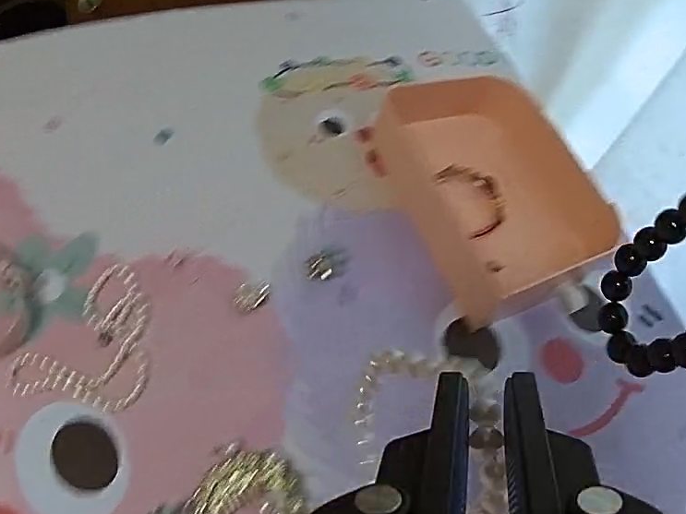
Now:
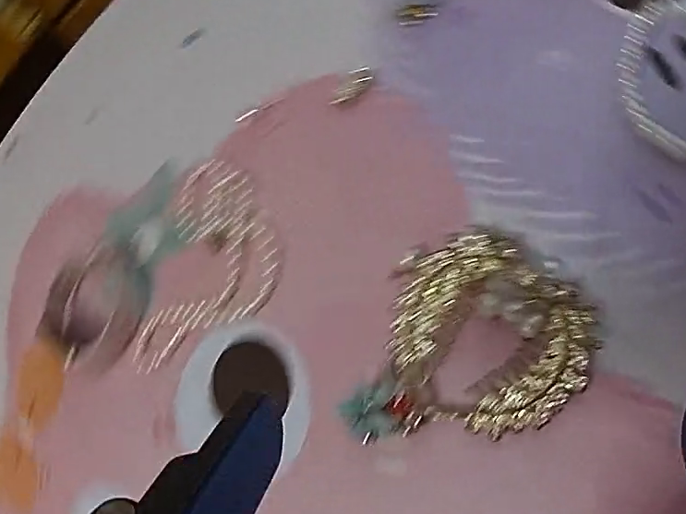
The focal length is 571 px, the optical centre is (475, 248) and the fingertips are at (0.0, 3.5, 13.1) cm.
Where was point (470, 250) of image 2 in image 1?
[270, 466]
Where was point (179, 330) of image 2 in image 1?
[48, 380]
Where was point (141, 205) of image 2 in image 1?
[59, 255]
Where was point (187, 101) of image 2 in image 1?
[132, 197]
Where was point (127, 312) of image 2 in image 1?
[15, 335]
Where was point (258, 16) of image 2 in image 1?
[219, 169]
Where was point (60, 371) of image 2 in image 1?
out of view
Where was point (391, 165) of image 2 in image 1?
[248, 376]
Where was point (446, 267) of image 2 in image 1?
[251, 467]
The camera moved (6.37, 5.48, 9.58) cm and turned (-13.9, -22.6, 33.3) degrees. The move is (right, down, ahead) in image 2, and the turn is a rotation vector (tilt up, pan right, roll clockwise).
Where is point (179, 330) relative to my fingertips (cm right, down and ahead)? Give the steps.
In image 1: (48, 380)
Lens distortion: too large to triangulate
Estimated depth ≈ 22.4 cm
Right of the camera ≈ -13.0 cm
Down from the camera ≈ 3.6 cm
Offset = (right, down, depth) - fingertips = (-13.0, 3.6, 22.4) - (0.0, 3.5, 13.1) = (-13.0, 0.1, 9.3) cm
Between the fingers? no
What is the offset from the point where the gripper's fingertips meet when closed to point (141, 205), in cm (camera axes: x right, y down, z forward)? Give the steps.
In image 1: (59, 255)
Lens distortion: too large to triangulate
Estimated depth ≈ 25.7 cm
Right of the camera ≈ -17.2 cm
Down from the camera ≈ -2.2 cm
Offset = (right, down, depth) - fingertips = (-17.2, -2.2, 25.7) - (0.0, 3.5, 13.1) = (-17.2, -5.7, 12.6) cm
Between the fingers? no
